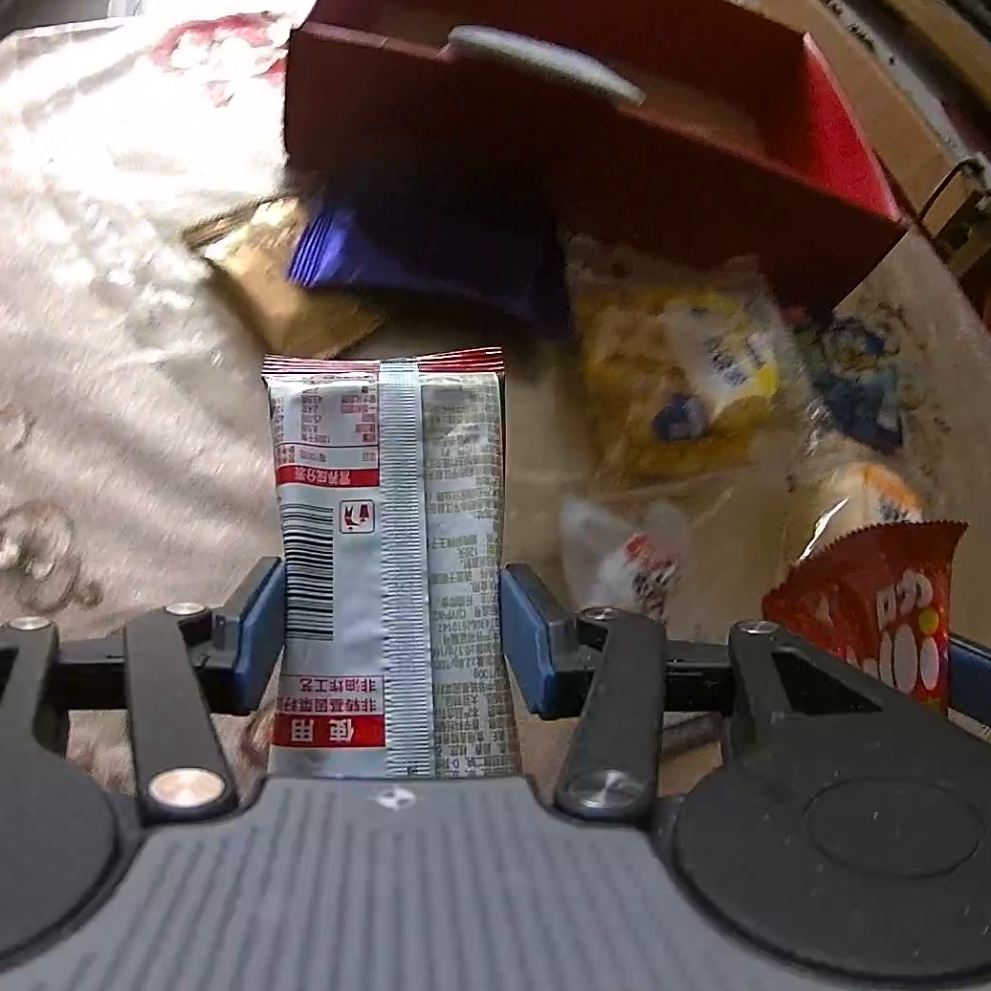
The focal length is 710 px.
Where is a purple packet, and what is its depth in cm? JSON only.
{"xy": [385, 237], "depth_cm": 25.7}
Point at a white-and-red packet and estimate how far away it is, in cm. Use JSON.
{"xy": [390, 453], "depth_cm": 14.2}
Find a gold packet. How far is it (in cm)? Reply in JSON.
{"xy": [247, 246], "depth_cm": 24.9}
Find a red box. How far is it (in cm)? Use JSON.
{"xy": [758, 90], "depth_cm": 37.1}
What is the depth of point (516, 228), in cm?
27.4
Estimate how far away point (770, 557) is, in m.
0.234
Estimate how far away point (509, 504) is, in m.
0.229
